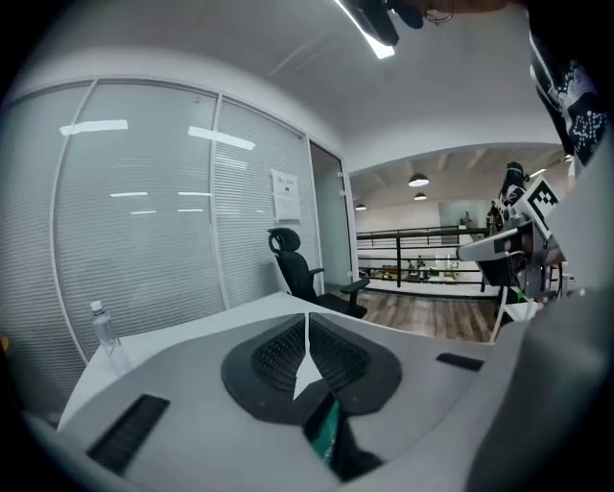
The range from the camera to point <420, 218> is 3887 mm.
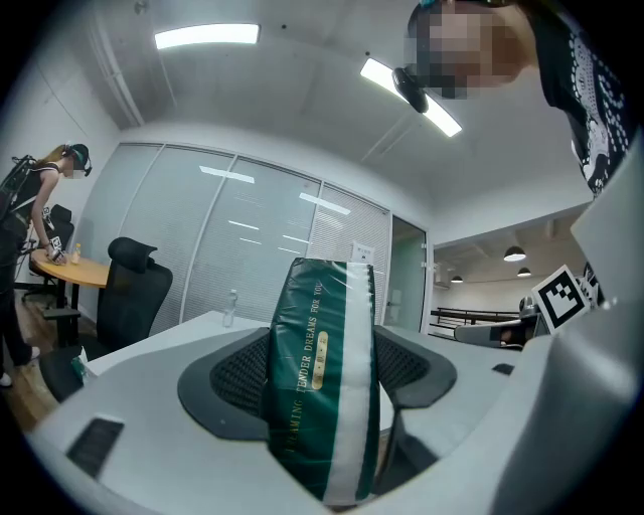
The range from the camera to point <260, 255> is 1425 mm.
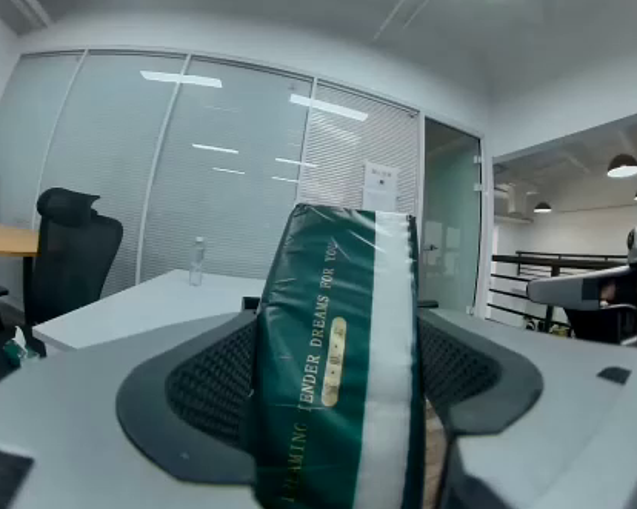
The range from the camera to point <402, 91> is 1802 mm.
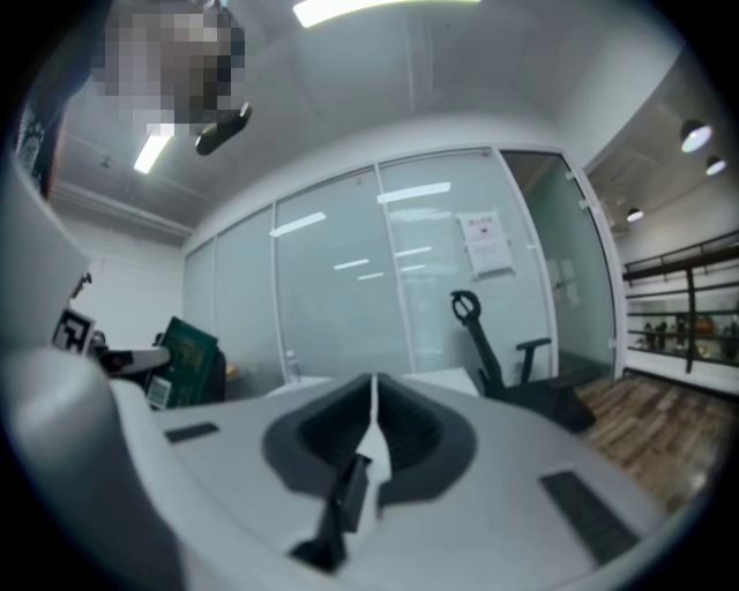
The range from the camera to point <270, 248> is 1526 mm.
